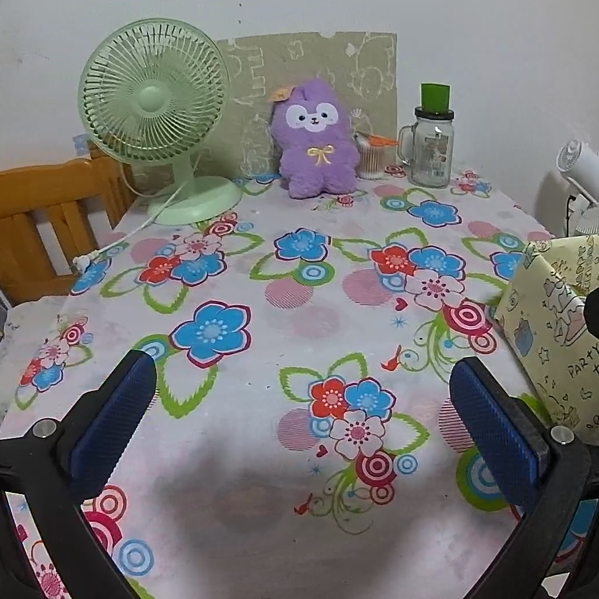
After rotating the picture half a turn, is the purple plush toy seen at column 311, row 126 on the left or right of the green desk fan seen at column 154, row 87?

left

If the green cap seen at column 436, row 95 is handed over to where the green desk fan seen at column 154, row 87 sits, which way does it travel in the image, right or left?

left

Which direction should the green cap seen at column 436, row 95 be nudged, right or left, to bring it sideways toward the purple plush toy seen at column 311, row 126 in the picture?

left

